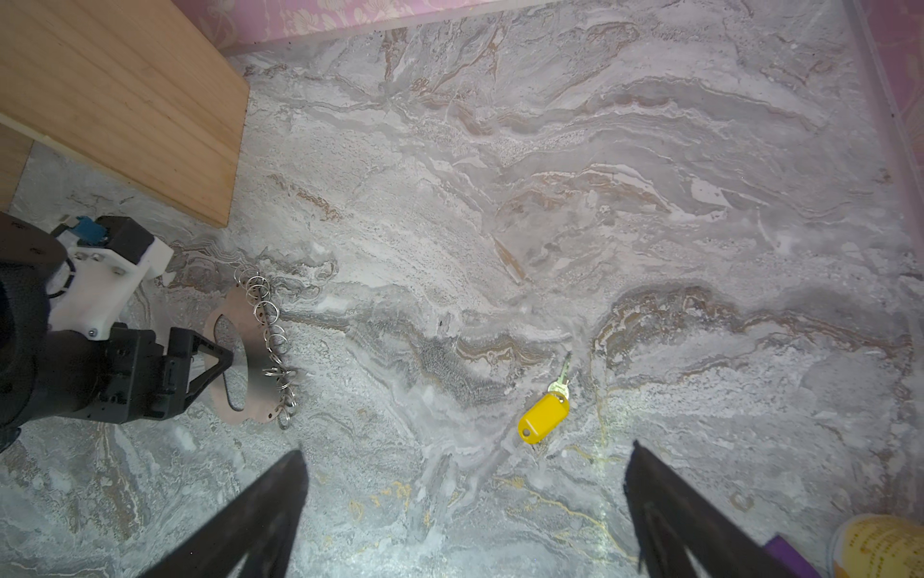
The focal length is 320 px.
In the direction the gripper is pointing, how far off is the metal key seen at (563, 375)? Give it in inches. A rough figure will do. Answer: 6 inches
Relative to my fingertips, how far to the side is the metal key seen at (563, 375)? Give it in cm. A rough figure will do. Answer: right: 9 centimetres
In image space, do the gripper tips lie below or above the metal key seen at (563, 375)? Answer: below
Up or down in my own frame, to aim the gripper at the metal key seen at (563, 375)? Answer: down
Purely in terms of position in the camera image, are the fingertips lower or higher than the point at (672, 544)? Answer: higher
